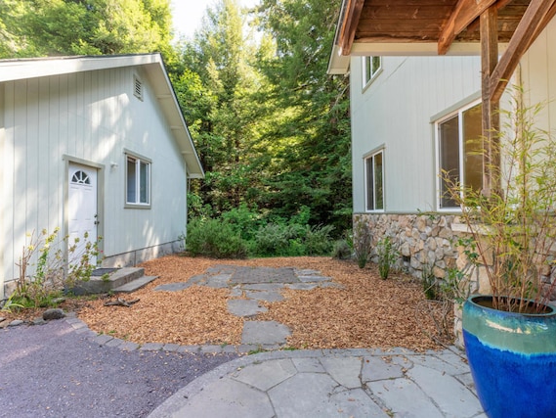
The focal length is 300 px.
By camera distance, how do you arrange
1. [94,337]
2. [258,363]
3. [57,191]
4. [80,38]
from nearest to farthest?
[258,363], [94,337], [57,191], [80,38]

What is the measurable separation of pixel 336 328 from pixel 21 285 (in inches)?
151

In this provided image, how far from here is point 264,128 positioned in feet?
47.3

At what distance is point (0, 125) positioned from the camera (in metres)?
3.61

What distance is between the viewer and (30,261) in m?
4.03

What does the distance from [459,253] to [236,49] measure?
15.2 metres

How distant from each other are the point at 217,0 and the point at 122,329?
17076mm

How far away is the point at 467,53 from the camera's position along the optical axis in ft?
11.0

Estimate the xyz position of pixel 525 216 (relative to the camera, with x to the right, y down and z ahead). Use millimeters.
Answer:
(1454, 46, 1863)

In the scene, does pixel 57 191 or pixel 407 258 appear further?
pixel 407 258

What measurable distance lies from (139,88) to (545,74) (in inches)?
286

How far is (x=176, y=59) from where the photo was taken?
1535 cm

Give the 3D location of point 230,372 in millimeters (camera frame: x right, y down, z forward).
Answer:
(-353, 1196, 2219)

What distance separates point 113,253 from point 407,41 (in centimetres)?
591

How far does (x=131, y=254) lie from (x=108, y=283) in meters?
2.30

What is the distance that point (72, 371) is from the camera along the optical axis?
2.29 m

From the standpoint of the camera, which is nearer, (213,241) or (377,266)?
(377,266)

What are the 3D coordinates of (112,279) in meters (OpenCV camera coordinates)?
(-2.45, 1.04, 4.40)

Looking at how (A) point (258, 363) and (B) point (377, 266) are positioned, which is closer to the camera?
(A) point (258, 363)

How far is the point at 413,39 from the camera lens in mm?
3304

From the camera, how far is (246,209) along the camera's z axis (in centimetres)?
1223

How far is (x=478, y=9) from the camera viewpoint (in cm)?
264

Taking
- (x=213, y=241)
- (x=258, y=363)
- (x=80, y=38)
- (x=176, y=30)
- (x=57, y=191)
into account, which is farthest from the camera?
(x=176, y=30)
